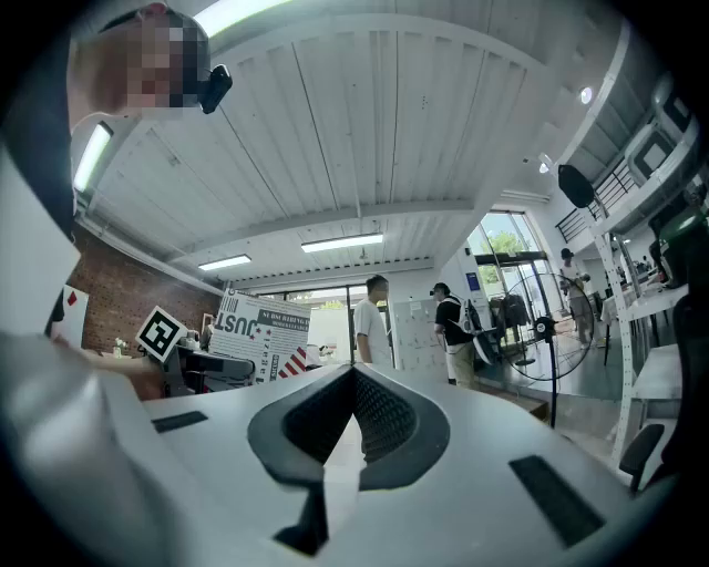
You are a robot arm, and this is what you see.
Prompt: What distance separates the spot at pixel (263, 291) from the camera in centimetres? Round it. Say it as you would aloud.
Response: four hundred thirty-five centimetres

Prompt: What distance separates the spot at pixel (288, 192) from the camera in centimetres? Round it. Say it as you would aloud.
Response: one hundred eighty-seven centimetres

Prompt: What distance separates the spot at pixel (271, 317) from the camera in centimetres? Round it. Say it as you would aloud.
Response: twenty-nine centimetres

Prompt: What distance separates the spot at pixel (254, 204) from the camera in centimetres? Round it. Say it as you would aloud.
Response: one hundred ninety-five centimetres

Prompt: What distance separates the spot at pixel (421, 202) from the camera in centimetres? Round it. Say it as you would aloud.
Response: two hundred thirteen centimetres

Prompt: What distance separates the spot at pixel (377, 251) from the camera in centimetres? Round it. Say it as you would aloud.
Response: three hundred forty-nine centimetres

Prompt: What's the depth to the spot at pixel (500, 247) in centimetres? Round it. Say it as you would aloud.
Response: four hundred twenty-one centimetres

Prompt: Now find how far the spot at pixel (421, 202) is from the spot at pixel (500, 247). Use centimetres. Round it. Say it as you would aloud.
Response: four hundred twenty centimetres

